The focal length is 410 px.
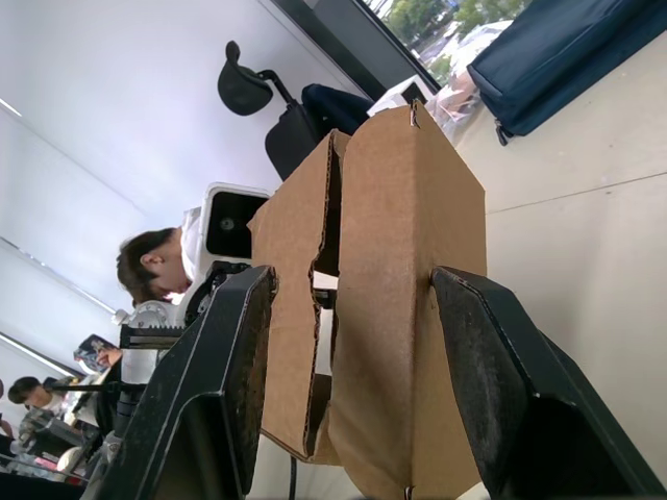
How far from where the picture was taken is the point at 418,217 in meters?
0.100

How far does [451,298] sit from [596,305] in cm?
18.7

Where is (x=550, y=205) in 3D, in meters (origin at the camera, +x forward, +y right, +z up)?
(0.310, 0.165, 0.031)

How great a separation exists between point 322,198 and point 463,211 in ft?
0.158

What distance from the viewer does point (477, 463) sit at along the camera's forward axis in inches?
2.88

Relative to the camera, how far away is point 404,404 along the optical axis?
0.090 metres

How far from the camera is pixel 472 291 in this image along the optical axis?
77 mm

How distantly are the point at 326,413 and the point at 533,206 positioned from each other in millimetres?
281

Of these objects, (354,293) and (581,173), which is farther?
(581,173)

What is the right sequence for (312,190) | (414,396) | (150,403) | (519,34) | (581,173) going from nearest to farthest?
1. (150,403)
2. (414,396)
3. (312,190)
4. (581,173)
5. (519,34)

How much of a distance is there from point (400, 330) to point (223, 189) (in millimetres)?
184

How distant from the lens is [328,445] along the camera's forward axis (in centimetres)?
10.6

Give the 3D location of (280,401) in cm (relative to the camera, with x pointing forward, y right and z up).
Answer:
(11.9, -1.6, -4.5)

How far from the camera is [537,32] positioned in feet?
1.366

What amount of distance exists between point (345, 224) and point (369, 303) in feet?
0.083

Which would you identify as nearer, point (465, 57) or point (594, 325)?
point (594, 325)

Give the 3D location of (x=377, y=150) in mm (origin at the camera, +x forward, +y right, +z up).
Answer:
(113, 12, 27)

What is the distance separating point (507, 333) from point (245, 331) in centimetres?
4.3

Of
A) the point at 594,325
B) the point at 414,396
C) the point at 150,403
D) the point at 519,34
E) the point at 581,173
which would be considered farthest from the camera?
the point at 519,34

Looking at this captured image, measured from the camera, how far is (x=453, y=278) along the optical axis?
85 mm

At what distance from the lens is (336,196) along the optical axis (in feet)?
0.435

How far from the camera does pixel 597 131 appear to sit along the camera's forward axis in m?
0.323

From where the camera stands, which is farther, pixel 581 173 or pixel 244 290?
pixel 581 173
